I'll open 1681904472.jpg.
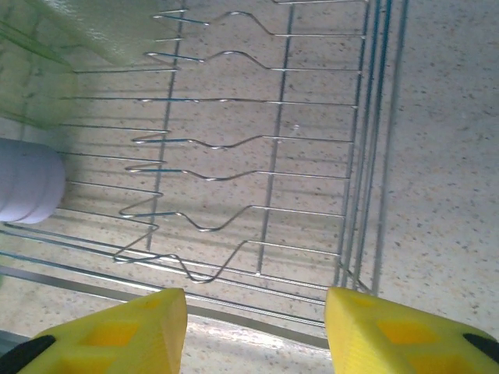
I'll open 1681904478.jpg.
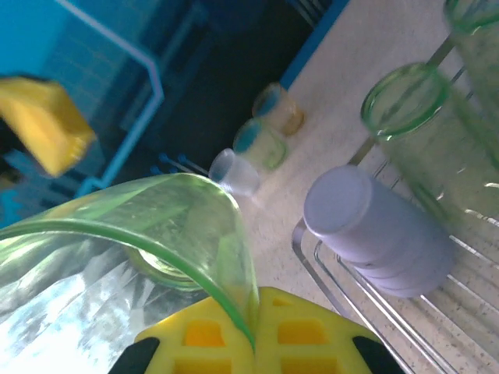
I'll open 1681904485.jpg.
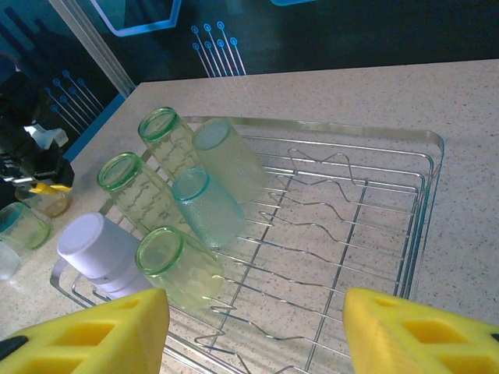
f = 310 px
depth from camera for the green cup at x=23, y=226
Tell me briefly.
The camera is 22.9 inches from the green cup at x=23, y=226.
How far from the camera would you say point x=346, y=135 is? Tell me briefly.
Estimated at 20.3 inches.
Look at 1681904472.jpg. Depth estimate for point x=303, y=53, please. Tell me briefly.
It's about 11.3 inches away.
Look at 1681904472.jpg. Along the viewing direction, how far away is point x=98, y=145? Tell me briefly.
Roughly 13.6 inches from the viewpoint.
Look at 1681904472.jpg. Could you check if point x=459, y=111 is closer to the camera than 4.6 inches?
no
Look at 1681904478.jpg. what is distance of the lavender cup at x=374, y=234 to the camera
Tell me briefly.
Roughly 8.4 inches from the viewpoint.
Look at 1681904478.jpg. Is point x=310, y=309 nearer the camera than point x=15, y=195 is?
yes
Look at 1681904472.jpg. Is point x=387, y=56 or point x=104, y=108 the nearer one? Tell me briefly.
That would be point x=387, y=56.
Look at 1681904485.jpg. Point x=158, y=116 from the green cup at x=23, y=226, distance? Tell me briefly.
That's roughly 15.2 inches.
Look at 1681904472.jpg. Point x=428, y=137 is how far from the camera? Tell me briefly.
9.9 inches.
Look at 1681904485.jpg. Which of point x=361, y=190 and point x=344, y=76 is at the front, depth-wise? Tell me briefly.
Point x=361, y=190 sits closer.
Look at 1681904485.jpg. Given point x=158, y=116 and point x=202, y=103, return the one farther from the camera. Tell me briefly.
Point x=202, y=103, by depth.
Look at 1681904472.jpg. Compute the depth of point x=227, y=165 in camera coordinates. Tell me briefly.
11.8 inches or so.
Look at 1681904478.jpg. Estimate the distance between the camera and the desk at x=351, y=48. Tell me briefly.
Depth: 22.0 inches.
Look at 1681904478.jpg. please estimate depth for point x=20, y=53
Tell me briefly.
Approximately 20.7 inches.
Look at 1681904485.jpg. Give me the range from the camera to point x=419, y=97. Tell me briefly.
20.3 inches from the camera.
